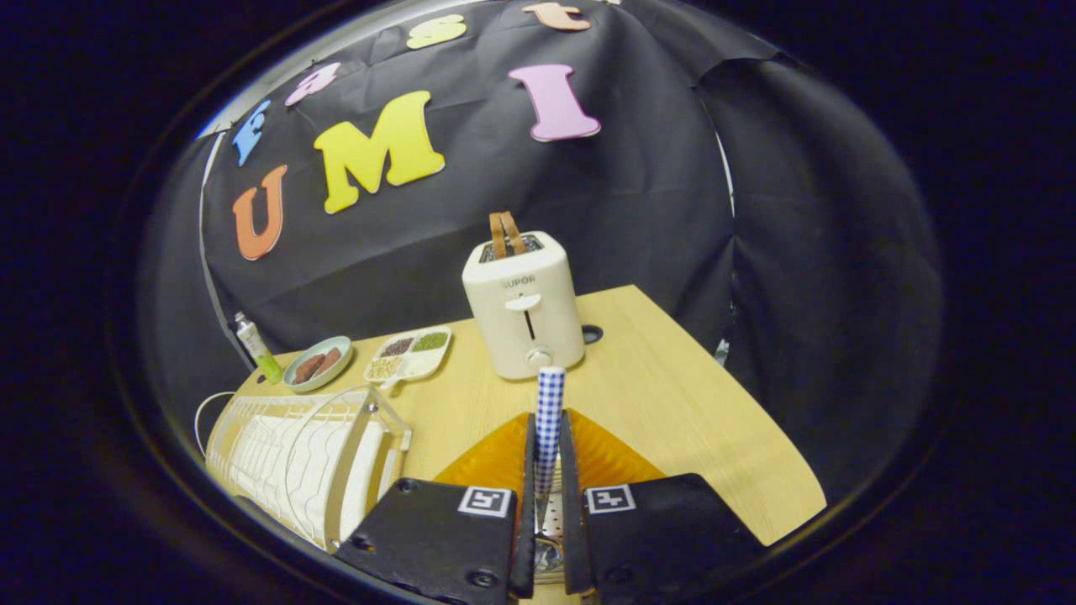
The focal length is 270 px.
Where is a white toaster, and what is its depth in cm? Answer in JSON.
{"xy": [521, 292], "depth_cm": 27.0}
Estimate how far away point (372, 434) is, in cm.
24.8
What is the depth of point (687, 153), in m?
0.499
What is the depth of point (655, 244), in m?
0.604
